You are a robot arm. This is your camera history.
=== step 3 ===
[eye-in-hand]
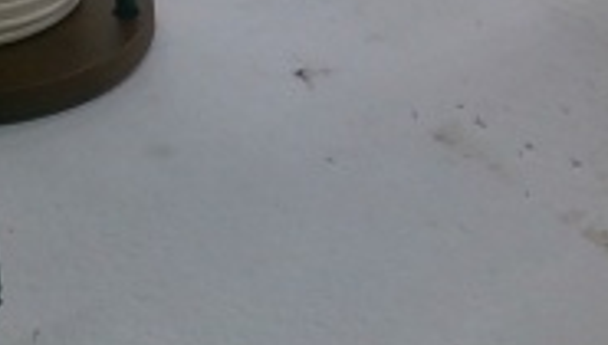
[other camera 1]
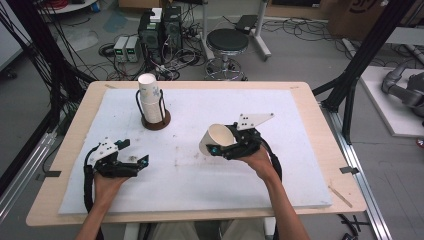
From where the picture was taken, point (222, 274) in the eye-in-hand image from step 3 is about 6 inches away.
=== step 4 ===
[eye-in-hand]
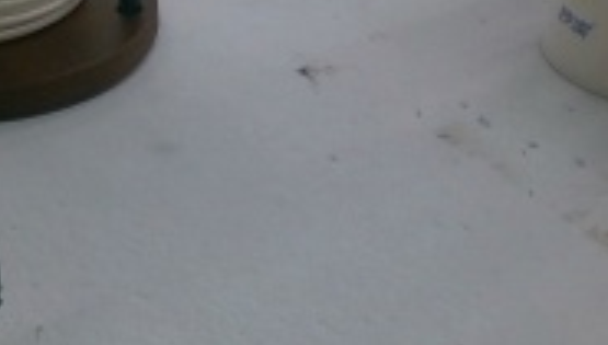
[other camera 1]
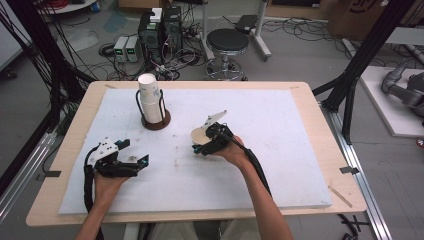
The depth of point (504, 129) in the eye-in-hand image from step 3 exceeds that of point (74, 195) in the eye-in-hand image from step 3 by 2 inches.
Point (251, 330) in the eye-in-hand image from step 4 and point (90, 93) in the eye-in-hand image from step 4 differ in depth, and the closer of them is point (251, 330) in the eye-in-hand image from step 4.
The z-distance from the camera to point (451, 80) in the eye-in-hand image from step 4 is 9 inches.
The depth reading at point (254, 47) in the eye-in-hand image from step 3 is 10 inches.
